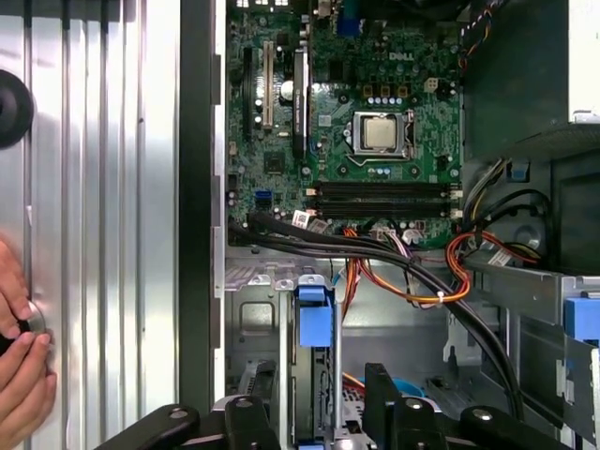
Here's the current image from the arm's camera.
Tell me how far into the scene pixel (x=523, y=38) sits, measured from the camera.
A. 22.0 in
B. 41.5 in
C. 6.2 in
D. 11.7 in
D
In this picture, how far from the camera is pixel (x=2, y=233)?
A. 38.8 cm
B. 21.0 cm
A
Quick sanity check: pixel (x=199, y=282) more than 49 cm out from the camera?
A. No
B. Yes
A
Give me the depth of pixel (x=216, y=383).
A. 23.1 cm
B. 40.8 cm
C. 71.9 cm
A
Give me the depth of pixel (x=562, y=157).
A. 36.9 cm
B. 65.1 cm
A
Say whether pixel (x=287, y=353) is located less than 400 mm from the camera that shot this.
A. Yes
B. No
A
